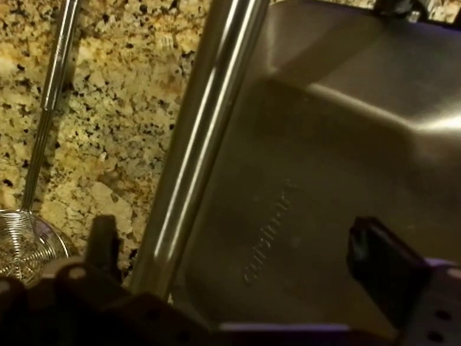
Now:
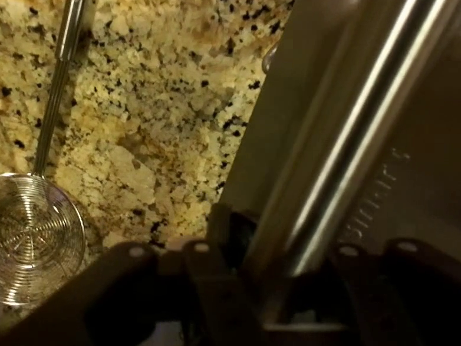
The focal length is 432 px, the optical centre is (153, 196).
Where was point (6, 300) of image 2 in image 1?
out of view
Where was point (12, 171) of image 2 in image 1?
[2, 208]
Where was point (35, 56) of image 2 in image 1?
[22, 105]
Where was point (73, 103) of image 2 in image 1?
[57, 145]
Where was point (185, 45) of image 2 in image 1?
[154, 95]
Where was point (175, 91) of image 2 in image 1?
[147, 134]
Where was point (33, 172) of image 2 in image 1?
[21, 208]
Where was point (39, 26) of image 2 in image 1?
[26, 80]
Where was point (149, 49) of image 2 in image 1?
[123, 98]
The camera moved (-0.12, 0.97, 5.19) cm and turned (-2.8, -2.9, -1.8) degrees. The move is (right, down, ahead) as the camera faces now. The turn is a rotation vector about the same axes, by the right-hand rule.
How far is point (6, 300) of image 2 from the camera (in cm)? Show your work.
In image 1: out of view, so can't triangulate
Depth: about 52.7 cm
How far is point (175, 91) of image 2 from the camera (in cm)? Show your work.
In image 1: (147, 134)
Lens distortion: small
Without the rotation = (147, 134) rotated by (2.8, 2.9, 1.8) degrees = (171, 112)
Shift in y = 112 - 91 = 21 px
Pixels from centre = 112 - 196 = -84 px
Depth = (focal length * move down - pixels from centre * move ahead) / shift = (432 * 0.97 - (-84) * 5.19) / 21 = (419.04 - (-435.96)) / 21 = 855 / 21 = 40.7 cm
